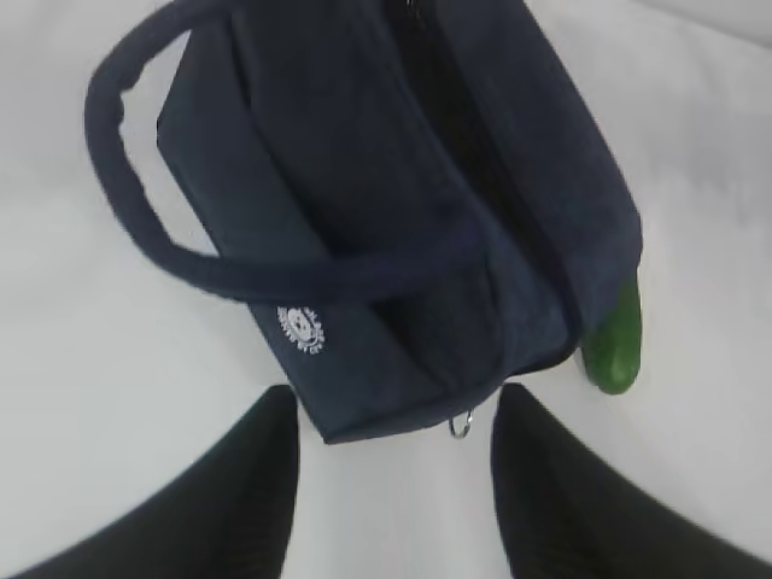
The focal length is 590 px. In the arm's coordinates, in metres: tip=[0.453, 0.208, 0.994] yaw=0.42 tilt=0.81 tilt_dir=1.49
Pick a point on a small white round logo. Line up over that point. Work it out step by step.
Small white round logo: pixel (302, 325)
Spot straight below the gripper: (190, 459)
Offset right in the image ~ 0.037 m
Offset up in the image ~ 0.066 m
Image right, in the arm's axes = (cos(yaw), sin(yaw)) = (cos(0.42), sin(0.42)) = (0.913, 0.408)
Image up, in the arm's axes = (-sin(yaw), cos(yaw)) = (-0.408, 0.913)
Move = offset right * image right + offset up * image up = 0.037 * (0.913, 0.408) + 0.066 * (-0.408, 0.913) = (0.007, 0.075) m
Target = tip + move = (0.453, 0.208) + (0.007, 0.075) = (0.460, 0.283) m
Distance to move = sqrt(0.007**2 + 0.075**2) = 0.075 m
Lined up already (within 0.02 m)? 0.075 >= 0.02, so no
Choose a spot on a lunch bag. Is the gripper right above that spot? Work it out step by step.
Lunch bag: pixel (395, 169)
Spot straight below the gripper: (190, 459)
Offset right in the image ~ 0.030 m
Offset up in the image ~ 0.099 m
Image right, in the arm's axes = (cos(yaw), sin(yaw)) = (cos(0.42), sin(0.42)) = (0.913, 0.408)
Image up, in the arm's axes = (-sin(yaw), cos(yaw)) = (-0.408, 0.913)
Move = offset right * image right + offset up * image up = 0.030 * (0.913, 0.408) + 0.099 * (-0.408, 0.913) = (-0.013, 0.103) m
Target = tip + move = (0.453, 0.208) + (-0.013, 0.103) = (0.440, 0.311) m
Distance to move = sqrt((-0.013)**2 + 0.103**2) = 0.104 m
Lined up (within 0.02 m)? 0.104 >= 0.02, so no
